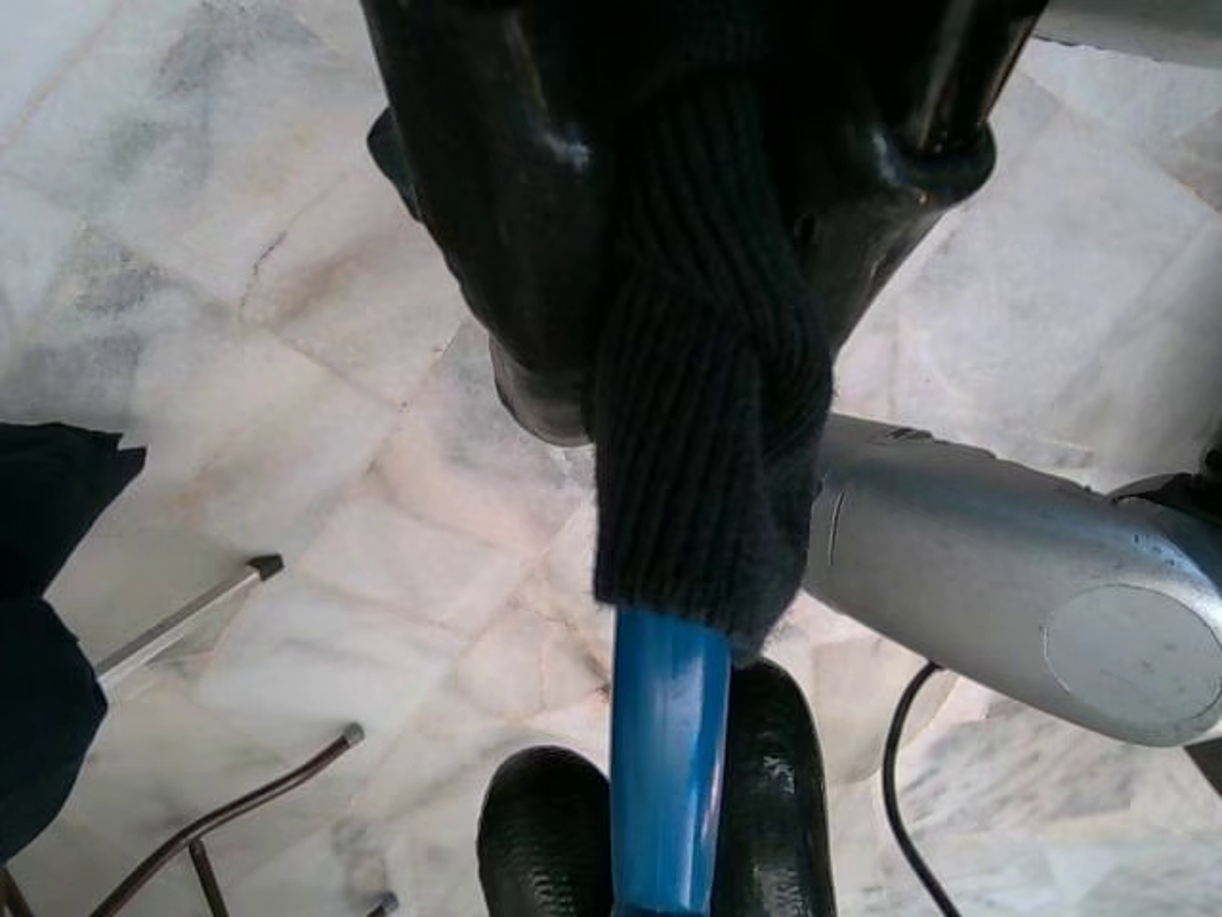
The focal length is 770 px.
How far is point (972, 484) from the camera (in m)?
0.28
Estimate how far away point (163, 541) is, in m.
0.93
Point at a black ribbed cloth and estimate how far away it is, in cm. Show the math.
Pixel: (715, 358)
Endpoints: (600, 349), (828, 372)
Size in the image = √((828 − 600)² + (372 − 349)²) = 229 px
Physical size ≈ 1.8 cm
Depth = focal length × physical size ÷ size in the image = 770 × 1.8 ÷ 229 = 6.1 cm
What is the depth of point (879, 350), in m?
0.97
